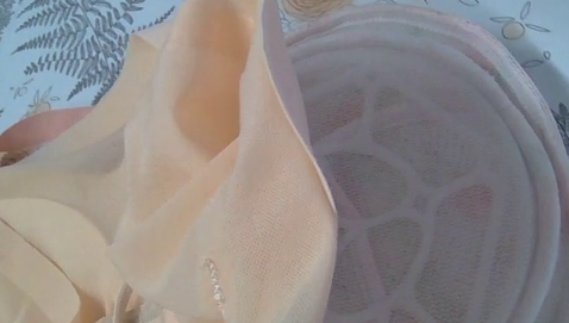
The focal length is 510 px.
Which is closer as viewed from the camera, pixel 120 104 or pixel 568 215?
pixel 568 215

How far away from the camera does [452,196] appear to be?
0.19 meters

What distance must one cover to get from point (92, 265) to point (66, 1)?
0.20 m

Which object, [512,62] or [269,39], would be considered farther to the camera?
[512,62]

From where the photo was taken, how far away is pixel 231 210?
9.8 centimetres

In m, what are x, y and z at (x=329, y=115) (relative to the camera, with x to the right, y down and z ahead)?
(0.019, -0.020, 0.221)

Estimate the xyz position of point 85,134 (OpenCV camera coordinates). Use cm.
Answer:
(-8.7, -1.2, 22.3)

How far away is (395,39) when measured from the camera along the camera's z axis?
21.9cm

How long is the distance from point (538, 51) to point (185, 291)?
18.3 centimetres

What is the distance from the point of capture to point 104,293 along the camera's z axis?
0.19m

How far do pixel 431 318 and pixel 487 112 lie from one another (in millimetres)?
81

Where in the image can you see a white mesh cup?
(448, 233)

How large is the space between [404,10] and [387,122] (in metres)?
0.05

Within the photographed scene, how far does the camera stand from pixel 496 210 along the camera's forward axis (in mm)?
178

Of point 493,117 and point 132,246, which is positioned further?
point 493,117

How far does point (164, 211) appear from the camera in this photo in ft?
0.36

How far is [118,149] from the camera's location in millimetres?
213

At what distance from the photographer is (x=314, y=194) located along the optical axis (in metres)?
0.10
